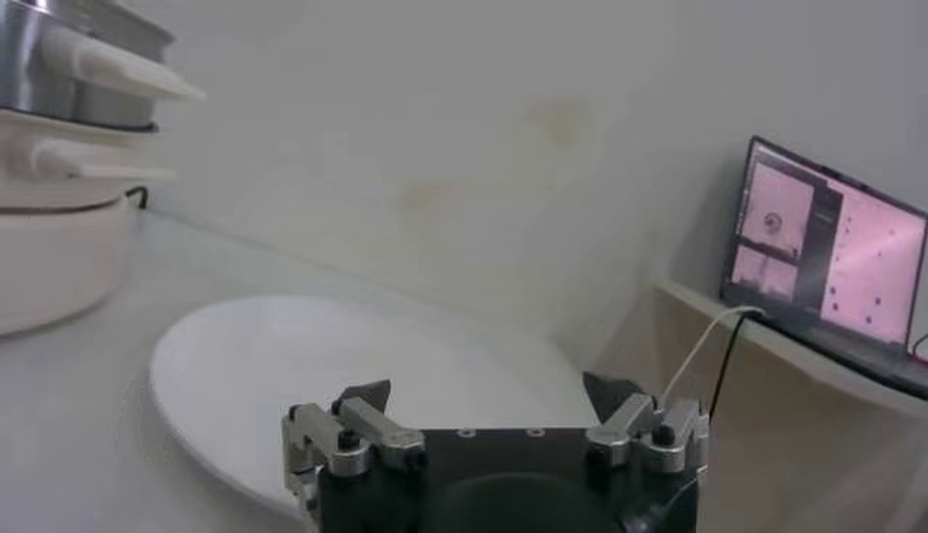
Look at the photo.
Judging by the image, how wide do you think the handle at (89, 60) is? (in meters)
approximately 0.024 meters

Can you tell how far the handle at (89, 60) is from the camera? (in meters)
approximately 0.258 meters

